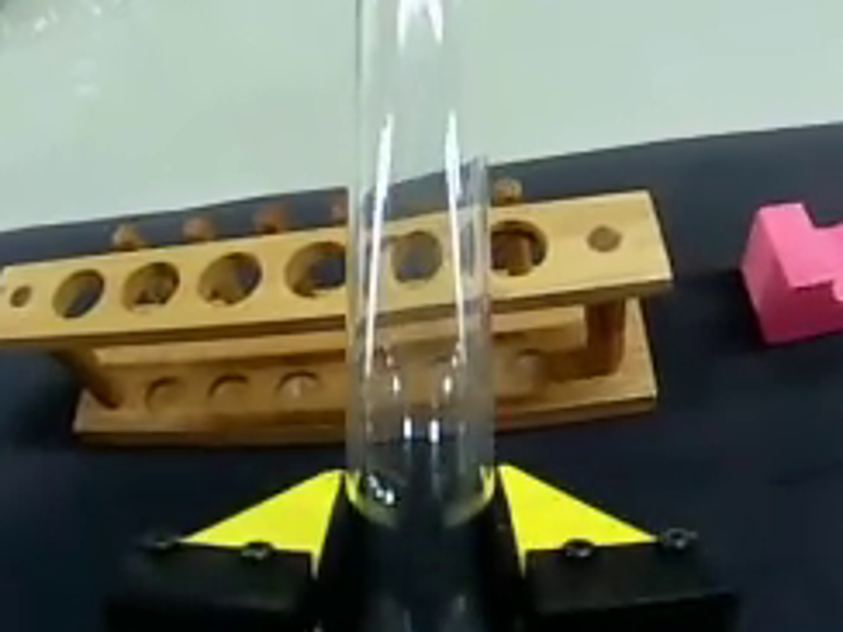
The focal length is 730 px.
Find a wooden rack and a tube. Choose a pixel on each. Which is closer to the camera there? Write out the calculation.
Wooden rack: pixel (202, 367), depth: about 28.8 cm
Tube: pixel (419, 246), depth: about 9.9 cm
Depths: 9.9 < 28.8
Answer: tube
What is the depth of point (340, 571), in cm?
8.6
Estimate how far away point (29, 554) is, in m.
0.247
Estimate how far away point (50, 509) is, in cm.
26.2
